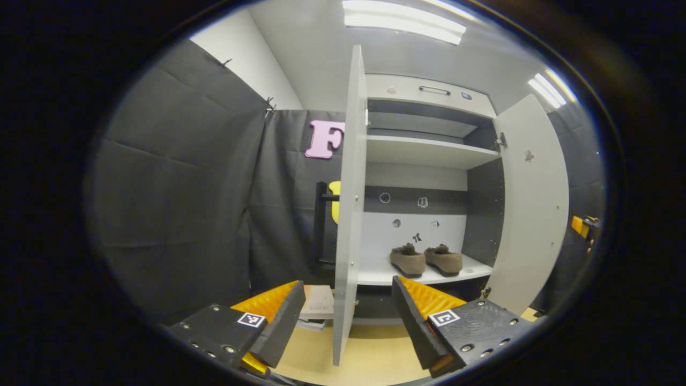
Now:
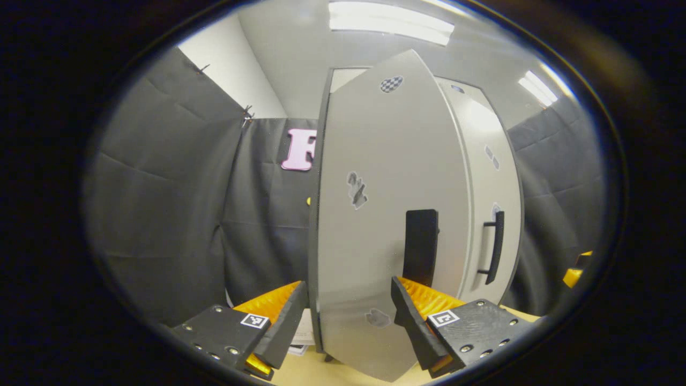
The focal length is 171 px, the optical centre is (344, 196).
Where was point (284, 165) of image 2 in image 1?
[307, 153]
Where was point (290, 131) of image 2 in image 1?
[312, 122]
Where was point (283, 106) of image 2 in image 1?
[300, 99]
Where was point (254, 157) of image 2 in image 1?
[279, 145]
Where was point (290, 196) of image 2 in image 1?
[314, 181]
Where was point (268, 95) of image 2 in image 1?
[286, 88]
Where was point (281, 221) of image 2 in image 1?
[305, 204]
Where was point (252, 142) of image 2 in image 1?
[276, 132]
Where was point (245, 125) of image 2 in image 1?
[267, 115]
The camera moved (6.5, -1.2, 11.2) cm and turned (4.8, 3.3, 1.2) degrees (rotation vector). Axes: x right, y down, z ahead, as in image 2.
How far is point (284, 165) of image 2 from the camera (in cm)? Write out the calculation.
Same point in image 1: (307, 153)
Lens distortion: too large to triangulate
Depth ≈ 107.9 cm
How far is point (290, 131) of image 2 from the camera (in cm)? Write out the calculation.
Same point in image 1: (312, 122)
Lens distortion: too large to triangulate
Depth ≈ 113.8 cm
